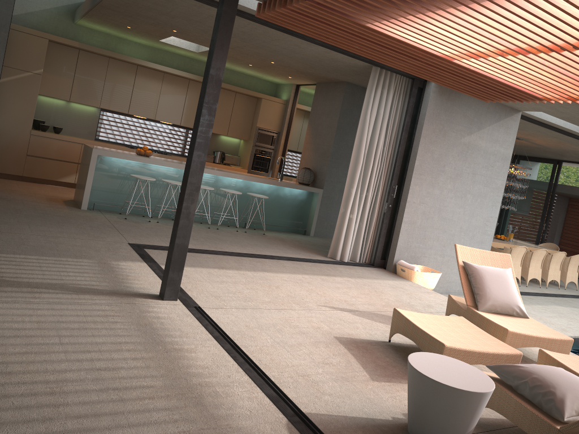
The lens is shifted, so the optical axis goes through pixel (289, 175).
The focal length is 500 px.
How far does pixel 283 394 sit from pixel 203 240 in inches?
162

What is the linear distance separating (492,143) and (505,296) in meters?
3.88

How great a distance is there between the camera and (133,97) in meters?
9.56

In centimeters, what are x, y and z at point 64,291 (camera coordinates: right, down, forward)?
(-172, 89, 381)

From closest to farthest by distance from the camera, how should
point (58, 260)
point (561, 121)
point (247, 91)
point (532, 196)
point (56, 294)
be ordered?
point (56, 294)
point (58, 260)
point (561, 121)
point (247, 91)
point (532, 196)

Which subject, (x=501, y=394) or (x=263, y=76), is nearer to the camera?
(x=501, y=394)

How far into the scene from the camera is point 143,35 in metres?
8.91

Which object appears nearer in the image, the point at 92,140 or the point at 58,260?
the point at 58,260

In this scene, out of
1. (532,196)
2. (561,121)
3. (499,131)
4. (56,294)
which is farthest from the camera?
(532,196)

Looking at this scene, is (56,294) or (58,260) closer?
(56,294)

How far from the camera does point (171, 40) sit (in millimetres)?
9233

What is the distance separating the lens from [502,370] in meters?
3.05

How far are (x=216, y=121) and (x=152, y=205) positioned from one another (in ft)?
10.2

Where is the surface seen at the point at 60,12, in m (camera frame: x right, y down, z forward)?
(-4.16, -2.96, 9.09)

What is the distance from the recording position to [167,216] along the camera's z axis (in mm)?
8041

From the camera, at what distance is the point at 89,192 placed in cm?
723

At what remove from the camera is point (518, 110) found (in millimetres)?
8501

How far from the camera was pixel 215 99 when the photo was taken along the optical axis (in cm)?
406

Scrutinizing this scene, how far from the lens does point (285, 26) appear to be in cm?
552

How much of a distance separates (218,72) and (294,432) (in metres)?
2.68

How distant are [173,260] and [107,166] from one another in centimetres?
393

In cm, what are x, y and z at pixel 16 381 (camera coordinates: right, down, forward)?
(-134, 101, 245)

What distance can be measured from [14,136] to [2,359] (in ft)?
22.3
